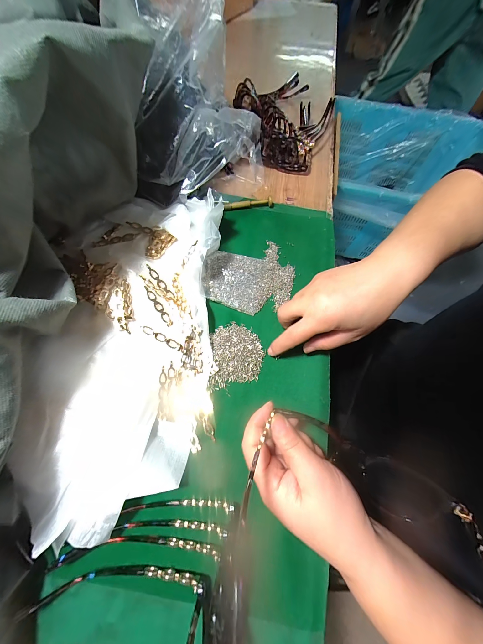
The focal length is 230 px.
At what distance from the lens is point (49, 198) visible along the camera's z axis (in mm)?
237

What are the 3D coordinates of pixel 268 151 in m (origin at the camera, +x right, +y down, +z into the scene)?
(0.047, -0.295, 0.396)

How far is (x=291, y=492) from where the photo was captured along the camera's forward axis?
17.1cm

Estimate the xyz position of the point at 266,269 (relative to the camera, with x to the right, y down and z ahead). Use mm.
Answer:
(35, -73, 317)

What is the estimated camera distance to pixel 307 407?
256 mm

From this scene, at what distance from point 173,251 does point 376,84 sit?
4.545ft

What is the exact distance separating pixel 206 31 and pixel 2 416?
0.47 metres

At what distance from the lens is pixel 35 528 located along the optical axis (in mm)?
187

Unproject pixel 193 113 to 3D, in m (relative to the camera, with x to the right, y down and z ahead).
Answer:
(-0.057, -0.247, 0.271)

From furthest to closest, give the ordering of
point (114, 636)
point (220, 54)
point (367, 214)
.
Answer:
point (367, 214) > point (220, 54) > point (114, 636)

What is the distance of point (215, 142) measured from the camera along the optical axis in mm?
260

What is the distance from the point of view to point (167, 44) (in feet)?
0.89

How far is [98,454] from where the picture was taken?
0.682 feet

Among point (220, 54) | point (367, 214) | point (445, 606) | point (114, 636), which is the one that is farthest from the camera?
point (367, 214)

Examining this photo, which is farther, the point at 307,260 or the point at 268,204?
the point at 268,204

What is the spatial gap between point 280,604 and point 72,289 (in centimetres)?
33.8

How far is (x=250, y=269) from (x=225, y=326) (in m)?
0.09

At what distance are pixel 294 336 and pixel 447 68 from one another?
146.3 cm

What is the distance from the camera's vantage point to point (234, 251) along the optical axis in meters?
0.33

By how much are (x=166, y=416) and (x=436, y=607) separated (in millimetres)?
249

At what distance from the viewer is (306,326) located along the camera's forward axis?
0.23 m

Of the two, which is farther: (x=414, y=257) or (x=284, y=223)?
(x=284, y=223)
